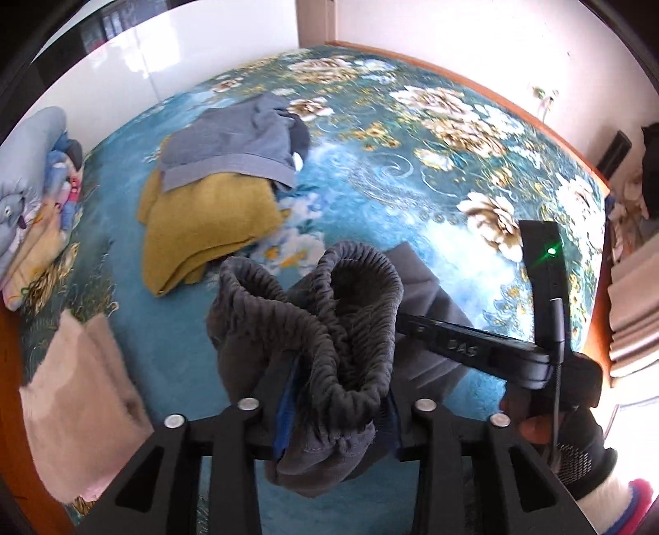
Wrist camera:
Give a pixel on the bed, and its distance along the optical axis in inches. (473,277), 14.4 in
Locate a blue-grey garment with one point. (234,144)
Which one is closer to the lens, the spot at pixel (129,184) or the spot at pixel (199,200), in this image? the spot at pixel (199,200)
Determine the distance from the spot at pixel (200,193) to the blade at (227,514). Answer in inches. I don't see any blade in this image.
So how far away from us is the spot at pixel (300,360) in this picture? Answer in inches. around 4.3 in
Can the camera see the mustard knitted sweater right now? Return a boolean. true
